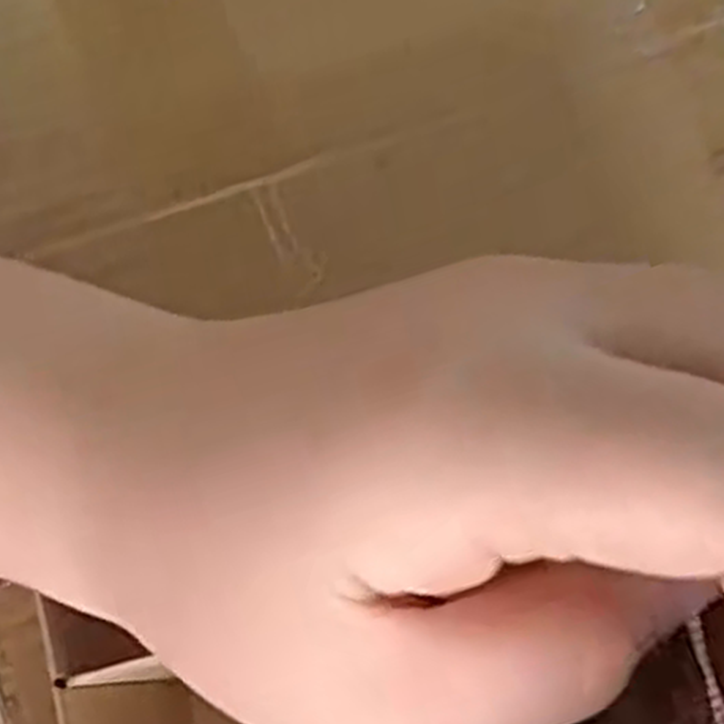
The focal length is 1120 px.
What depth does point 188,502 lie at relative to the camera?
149mm

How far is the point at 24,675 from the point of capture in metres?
0.25

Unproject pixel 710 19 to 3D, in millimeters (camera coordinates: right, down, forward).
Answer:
(98, -96, 342)

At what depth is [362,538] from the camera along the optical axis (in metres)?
0.13

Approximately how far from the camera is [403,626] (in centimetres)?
13.6

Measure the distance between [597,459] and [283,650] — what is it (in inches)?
1.92

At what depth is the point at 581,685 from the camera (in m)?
0.14

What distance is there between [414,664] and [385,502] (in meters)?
0.02

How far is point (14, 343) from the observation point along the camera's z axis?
17.3 cm

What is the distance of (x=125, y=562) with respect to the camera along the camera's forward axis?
16.6cm

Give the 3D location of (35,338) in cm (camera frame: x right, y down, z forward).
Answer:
(-5.1, -0.3, 17.2)

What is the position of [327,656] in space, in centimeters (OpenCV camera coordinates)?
(-0.4, 3.7, 13.7)

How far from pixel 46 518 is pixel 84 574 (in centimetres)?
1.1

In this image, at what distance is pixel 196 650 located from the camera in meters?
0.16

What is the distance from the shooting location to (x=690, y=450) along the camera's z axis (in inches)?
4.69
